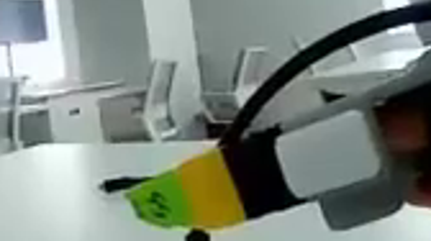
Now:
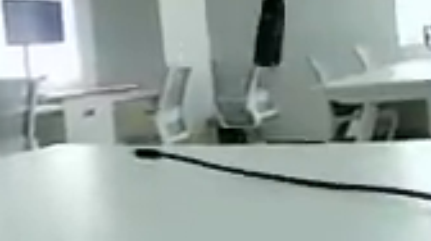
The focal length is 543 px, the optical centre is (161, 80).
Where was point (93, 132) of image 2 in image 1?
[79, 131]
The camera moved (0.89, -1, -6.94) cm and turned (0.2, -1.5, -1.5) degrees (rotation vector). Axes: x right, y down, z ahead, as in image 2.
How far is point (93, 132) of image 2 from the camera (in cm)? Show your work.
Match in image 1: (79, 131)
Lens distortion: small
With the camera's turn undone = (79, 131) rotated by (-0.2, 1.5, 1.5) degrees = (92, 131)
Disparity in x = 92 − 93 = -1 px, too small to triangulate
Estimated depth ≈ 310.3 cm
